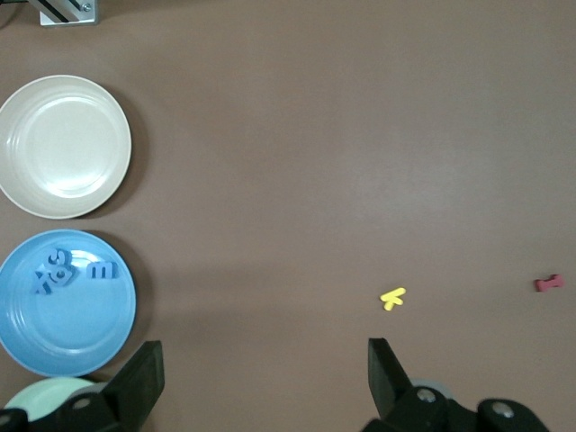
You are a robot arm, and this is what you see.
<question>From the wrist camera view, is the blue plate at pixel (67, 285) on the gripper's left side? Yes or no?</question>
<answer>Yes.</answer>
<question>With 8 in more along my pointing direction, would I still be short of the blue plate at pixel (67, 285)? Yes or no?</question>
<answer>Yes.</answer>
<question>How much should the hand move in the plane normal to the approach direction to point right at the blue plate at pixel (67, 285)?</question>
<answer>11.8 in left, then 2.9 in down.</answer>
